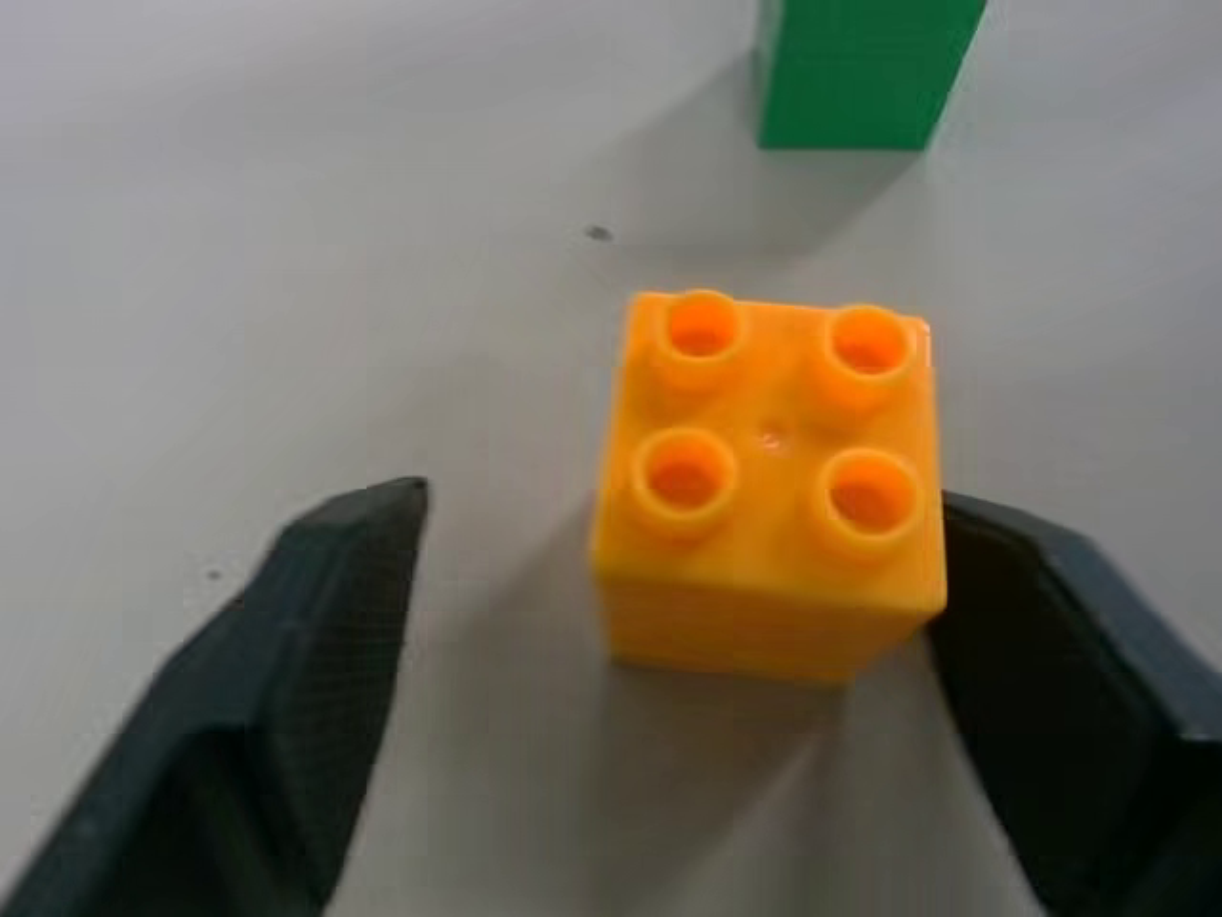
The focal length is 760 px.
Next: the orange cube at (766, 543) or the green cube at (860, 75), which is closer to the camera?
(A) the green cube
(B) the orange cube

B

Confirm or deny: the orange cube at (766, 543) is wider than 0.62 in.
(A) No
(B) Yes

B

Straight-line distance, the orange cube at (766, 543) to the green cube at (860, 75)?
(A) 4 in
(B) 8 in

A

